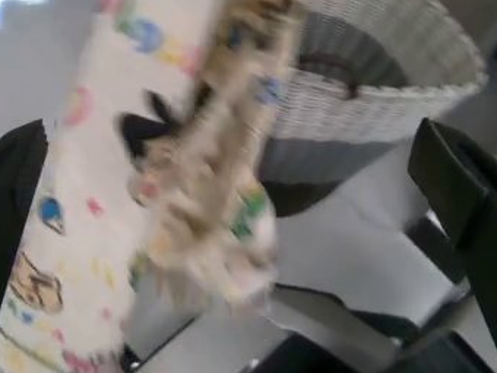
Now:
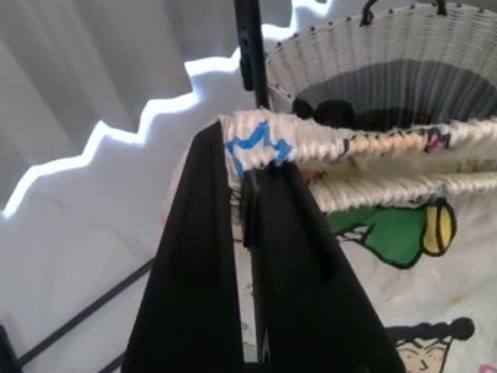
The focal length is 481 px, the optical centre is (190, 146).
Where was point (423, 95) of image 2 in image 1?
[321, 53]
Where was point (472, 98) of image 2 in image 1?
[366, 62]
